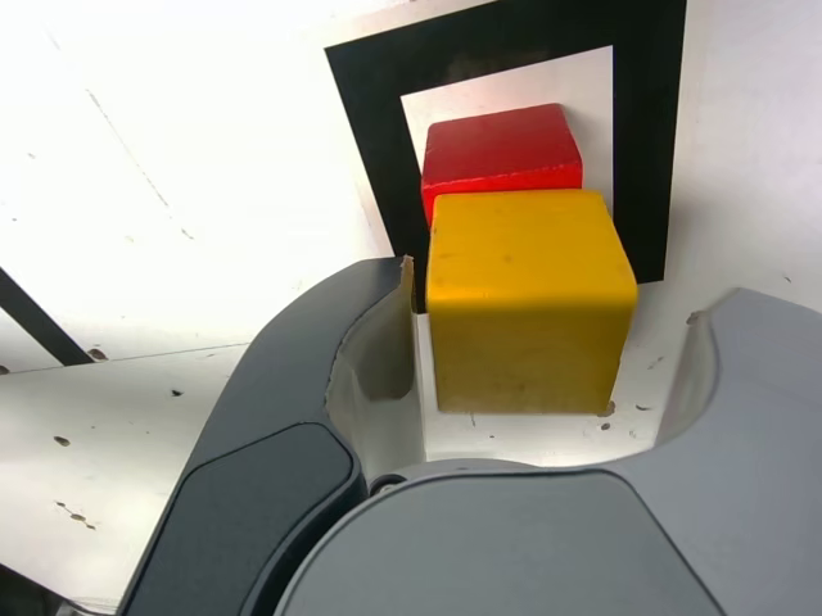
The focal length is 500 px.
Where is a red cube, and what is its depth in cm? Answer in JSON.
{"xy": [500, 144], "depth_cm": 13.7}
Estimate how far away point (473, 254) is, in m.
0.106
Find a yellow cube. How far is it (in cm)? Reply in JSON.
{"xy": [527, 295], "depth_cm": 9.7}
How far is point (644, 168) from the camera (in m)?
0.160
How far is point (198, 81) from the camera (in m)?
0.154
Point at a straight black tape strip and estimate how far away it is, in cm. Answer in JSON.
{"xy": [32, 322], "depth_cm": 23.7}
